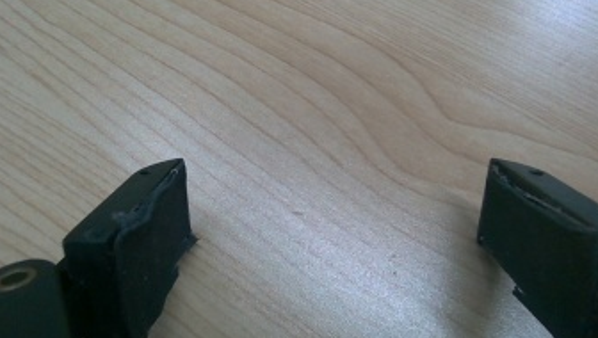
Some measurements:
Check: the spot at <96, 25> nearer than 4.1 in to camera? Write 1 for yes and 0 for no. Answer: 0
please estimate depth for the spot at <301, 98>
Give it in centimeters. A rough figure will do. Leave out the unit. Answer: 12
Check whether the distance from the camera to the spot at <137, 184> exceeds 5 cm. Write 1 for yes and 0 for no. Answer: 1
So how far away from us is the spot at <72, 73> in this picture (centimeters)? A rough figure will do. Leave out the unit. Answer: 13
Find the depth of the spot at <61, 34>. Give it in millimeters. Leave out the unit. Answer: 138
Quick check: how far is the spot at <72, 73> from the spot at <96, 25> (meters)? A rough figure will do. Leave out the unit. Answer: 0.02
